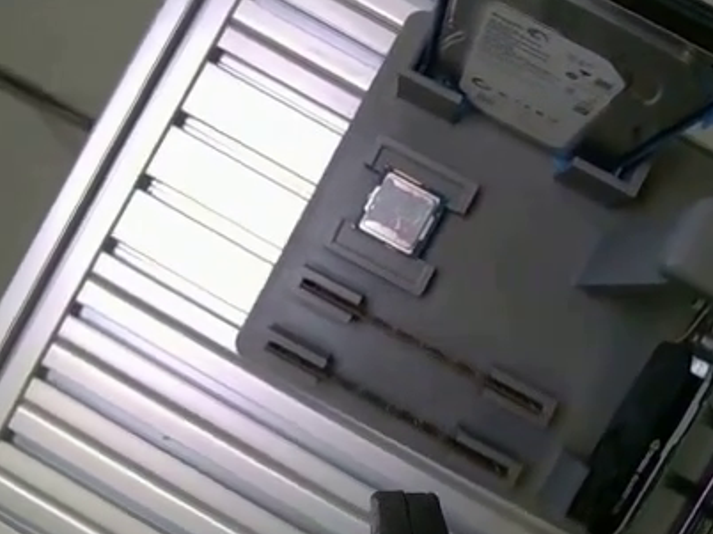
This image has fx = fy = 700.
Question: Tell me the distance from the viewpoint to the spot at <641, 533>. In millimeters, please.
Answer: About 365 mm from the camera.

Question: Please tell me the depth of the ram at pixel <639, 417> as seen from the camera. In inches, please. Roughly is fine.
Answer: Depth: 12 in.

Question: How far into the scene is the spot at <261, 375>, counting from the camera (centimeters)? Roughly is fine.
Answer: Somewhere near 37 cm.

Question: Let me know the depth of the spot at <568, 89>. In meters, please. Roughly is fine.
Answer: Depth: 0.28 m.

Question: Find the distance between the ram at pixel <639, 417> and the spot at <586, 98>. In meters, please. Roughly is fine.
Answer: roughly 0.14 m

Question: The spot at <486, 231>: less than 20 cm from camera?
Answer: Nope.

